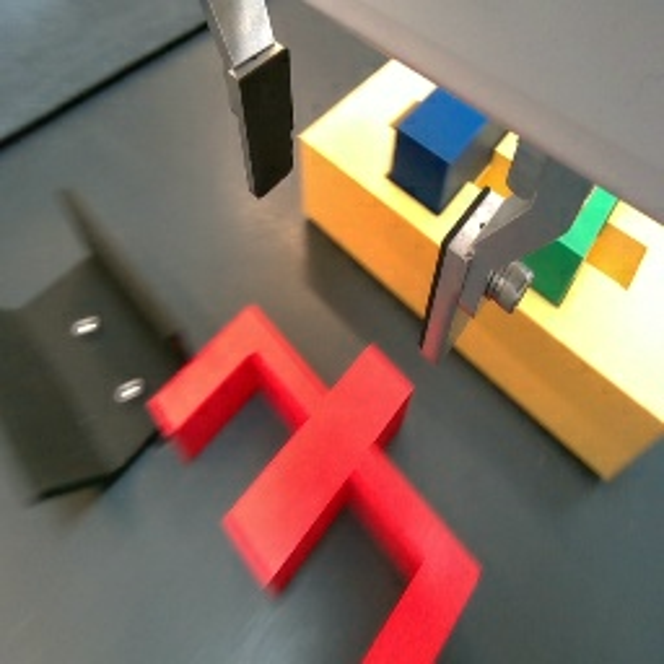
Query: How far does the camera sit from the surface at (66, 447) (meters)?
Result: 0.21 meters
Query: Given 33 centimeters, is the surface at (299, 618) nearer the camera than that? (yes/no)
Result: yes
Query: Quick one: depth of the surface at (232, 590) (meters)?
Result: 0.20 meters
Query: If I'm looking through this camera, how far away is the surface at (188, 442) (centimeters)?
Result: 21 centimeters
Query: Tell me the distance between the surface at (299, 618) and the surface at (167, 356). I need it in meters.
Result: 0.13 meters
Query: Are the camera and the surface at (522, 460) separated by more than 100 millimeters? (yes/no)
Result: yes
